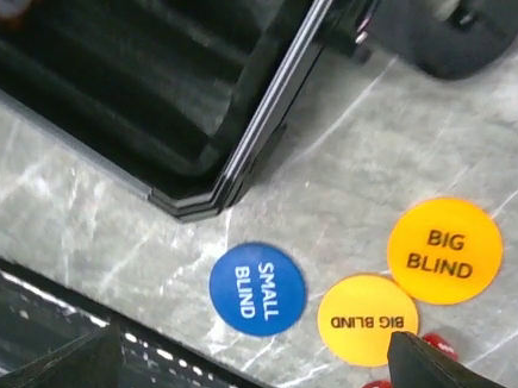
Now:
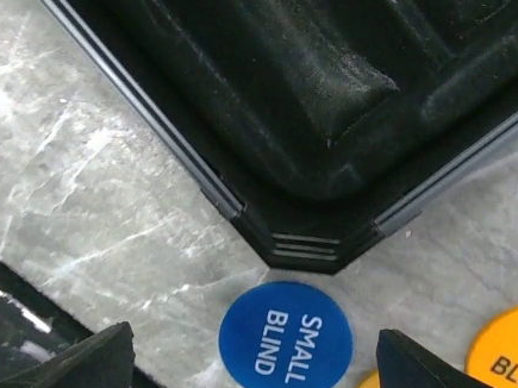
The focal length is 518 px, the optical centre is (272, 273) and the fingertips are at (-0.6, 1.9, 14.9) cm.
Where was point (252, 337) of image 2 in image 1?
[232, 291]
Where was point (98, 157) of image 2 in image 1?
[103, 200]
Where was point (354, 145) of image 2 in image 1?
[214, 134]
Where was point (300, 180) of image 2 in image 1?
[189, 165]
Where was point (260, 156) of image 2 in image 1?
[164, 160]
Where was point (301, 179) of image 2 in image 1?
[189, 164]
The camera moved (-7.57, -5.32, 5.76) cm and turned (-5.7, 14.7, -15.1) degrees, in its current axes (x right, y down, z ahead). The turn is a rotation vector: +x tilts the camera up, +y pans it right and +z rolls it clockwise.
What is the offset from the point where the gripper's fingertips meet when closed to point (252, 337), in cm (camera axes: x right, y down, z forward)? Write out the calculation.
Match in image 1: (232, 291)
Lens distortion: small
Without the rotation = (232, 291) rotated by (5.7, -14.7, 15.1) degrees = (97, 209)
Parallax in x = 97 − 252 = -155 px
Pixels from centre = 97 − 272 = -175 px
Depth = (focal length × move right − pixels from centre × move ahead) ÷ parallax = (518 × (-7.57) − (-175) × 5.76) ÷ (-155) = (-3921.26 − (-1008)) ÷ (-155) = -2913.26 ÷ (-155) = 18.8 cm
Right of the camera = (x − centre x) × depth ÷ focal length = (252 − 272) × 18.8 ÷ 518 = -0.7 cm
Down from the camera = (y − centre y) × depth ÷ focal length = (337 − 273) × 18.8 ÷ 518 = 2.3 cm
From the fingertips = (right, down, depth) − fingertips = (-0.7, 2.3, 18.8) − (-0.6, 1.9, 14.9) = (-0.1, 0.4, 3.9) cm
Between the fingers? no
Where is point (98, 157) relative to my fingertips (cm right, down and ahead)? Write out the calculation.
Match in image 1: (103, 200)
Lens distortion: small
Without the rotation = (103, 200) rotated by (5.7, -14.7, 15.1) degrees = (-29, 67)
Parallax in x = -29 − 98 = -127 px
Pixels from centre = -29 − 272 = -301 px
Depth = (focal length × move right − pixels from centre × move ahead) ÷ parallax = (518 × (-7.57) − (-301) × 5.76) ÷ (-127) = (-3921.26 − (-1733.76)) ÷ (-127) = -2187.5 ÷ (-127) = 17.2 cm
Right of the camera = (x − centre x) × depth ÷ focal length = (98 − 272) × 17.2 ÷ 518 = -5.8 cm
Down from the camera = (y − centre y) × depth ÷ focal length = (157 − 273) × 17.2 ÷ 518 = -3.9 cm
From the fingertips = (right, down, depth) − fingertips = (-5.8, -3.9, 17.2) − (-0.6, 1.9, 14.9) = (-5.2, -5.8, 2.3) cm
Between the fingers? no
